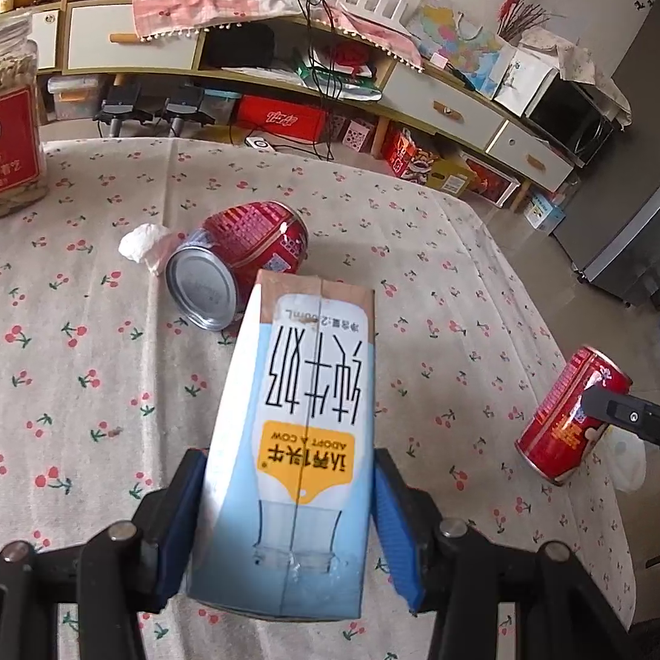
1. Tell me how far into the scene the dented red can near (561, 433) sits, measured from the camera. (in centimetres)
It's 18.2cm away.
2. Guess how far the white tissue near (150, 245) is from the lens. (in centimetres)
Roughly 20.1cm from the viewpoint.
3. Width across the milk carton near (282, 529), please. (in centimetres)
It measures about 4.6cm.
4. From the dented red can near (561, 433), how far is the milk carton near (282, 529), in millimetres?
They're about 196mm apart.
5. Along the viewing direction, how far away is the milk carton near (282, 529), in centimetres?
The milk carton near (282, 529) sits about 8.9cm away.
